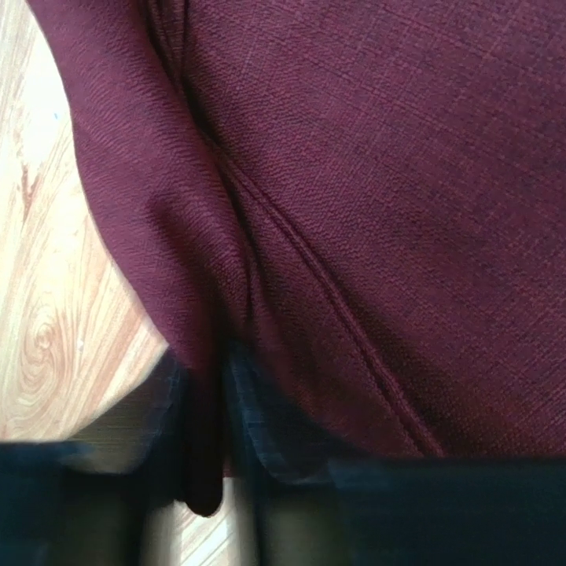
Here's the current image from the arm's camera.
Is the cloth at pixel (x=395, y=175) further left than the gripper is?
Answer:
no
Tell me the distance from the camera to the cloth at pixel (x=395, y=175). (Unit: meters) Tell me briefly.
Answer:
0.12m.
